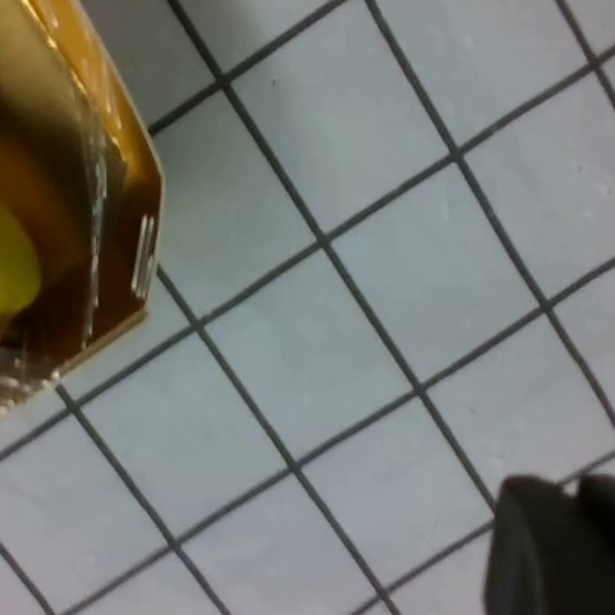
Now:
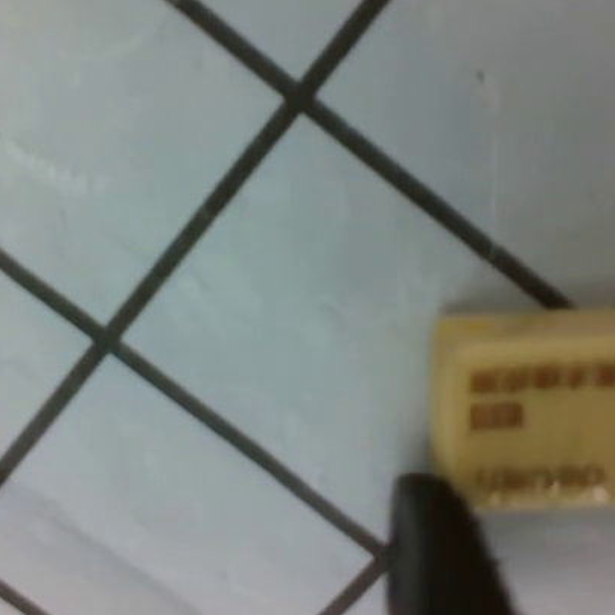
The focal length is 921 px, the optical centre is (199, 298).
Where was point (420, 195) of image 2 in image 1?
out of view
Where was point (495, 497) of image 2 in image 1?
out of view
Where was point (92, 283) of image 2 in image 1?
out of view
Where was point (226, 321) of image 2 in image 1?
out of view
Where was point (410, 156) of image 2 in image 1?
out of view
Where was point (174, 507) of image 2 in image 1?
out of view
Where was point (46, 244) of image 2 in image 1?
out of view
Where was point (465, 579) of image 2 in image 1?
on the gripper
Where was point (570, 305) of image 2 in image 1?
out of view
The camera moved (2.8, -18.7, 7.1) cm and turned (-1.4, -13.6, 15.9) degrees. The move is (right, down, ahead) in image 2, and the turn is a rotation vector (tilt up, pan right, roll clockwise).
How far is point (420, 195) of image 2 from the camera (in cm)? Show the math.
Same point in image 1: out of view, so can't triangulate
Depth ≈ 11.4 cm
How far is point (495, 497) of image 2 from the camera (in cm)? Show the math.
Same point in image 1: out of view, so can't triangulate
Depth ≈ 10.6 cm
